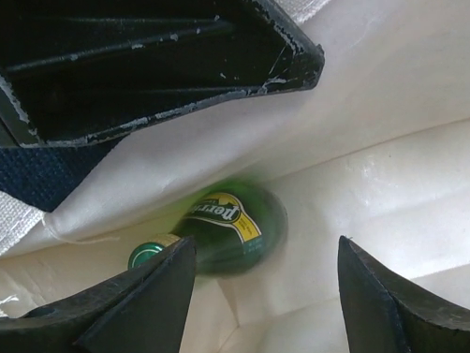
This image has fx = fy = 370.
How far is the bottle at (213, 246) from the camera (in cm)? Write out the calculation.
Real size ≈ 4.9 cm
Endpoints: (187, 212), (234, 273)
Size in the image = √((234 - 187)² + (273 - 212)²) = 77 px
Distance from the camera = focal length × real size / size in the image = 370 × 4.9 / 77 = 23.5 cm
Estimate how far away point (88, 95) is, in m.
0.094
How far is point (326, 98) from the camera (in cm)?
15.6
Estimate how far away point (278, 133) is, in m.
0.153
